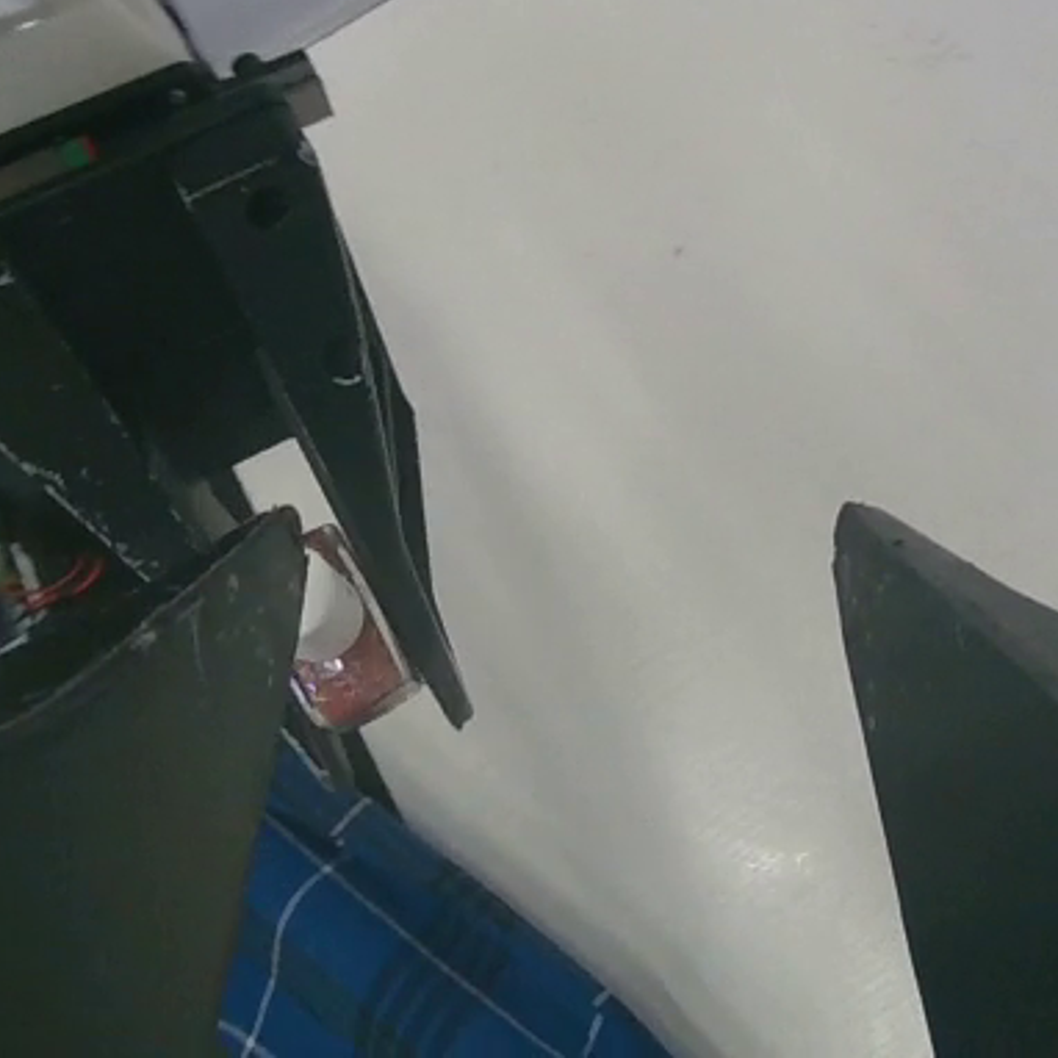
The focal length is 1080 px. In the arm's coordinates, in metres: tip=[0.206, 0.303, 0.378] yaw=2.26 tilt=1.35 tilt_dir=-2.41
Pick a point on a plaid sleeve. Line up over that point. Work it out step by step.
Plaid sleeve: at (375, 948)
Spot straight below the gripper: (719, 819)
Error right in the picture ≈ -0.134 m
Error up in the picture ≈ -0.051 m
Picture right, in the arm's axes = (cos(yaw), sin(yaw)) = (cos(2.26), sin(2.26)) = (-0.636, 0.772)
Picture up, in the arm's axes = (-sin(yaw), cos(yaw)) = (-0.772, -0.636)
Move = error right · picture right + error up · picture up = -0.134 · (-0.636, 0.772) + (-0.051) · (-0.772, -0.636) = (0.125, -0.071) m
Goal = tip + move = (0.206, 0.303) + (0.125, -0.071) = (0.331, 0.232) m
Distance to move = √(0.125² + (-0.071)²) = 0.144 m
Already lined up (within 0.02 m)? 0.144 ≥ 0.02, so no
